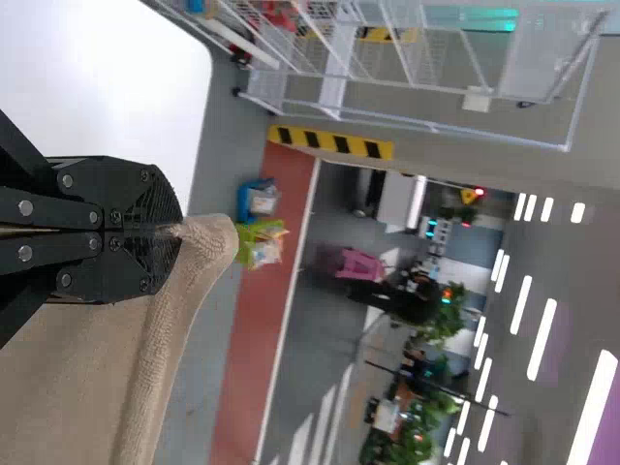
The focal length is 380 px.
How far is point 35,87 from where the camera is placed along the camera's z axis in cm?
41.3

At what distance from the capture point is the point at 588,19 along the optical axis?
88.2cm

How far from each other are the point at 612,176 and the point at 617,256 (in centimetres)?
271.6

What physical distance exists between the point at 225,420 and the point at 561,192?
8.700ft

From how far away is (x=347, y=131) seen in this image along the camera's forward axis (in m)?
2.177

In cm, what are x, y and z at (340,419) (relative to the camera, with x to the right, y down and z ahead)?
(54.1, 332.3, 657.2)

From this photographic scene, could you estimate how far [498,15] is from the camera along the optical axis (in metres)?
1.732

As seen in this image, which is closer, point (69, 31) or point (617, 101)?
point (69, 31)

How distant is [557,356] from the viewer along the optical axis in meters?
4.839

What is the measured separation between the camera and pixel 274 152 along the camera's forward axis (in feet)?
8.291

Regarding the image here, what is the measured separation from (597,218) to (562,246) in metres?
1.290

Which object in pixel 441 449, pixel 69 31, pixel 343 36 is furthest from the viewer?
pixel 441 449

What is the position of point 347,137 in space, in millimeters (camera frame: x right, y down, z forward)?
(216, -523, 2168)

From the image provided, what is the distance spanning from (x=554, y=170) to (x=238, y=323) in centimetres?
205.0

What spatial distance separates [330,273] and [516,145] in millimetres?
2733

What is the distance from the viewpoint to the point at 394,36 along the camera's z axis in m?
1.196

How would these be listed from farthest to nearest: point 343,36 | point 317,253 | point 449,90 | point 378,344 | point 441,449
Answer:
1. point 441,449
2. point 378,344
3. point 317,253
4. point 343,36
5. point 449,90

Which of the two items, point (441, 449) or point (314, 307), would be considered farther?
point (441, 449)

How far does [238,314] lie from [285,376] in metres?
1.420

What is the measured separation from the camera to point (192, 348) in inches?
85.63

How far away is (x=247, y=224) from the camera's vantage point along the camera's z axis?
2.274 meters

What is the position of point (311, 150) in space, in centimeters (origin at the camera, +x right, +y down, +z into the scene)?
(1.5, -54.2, 264.4)
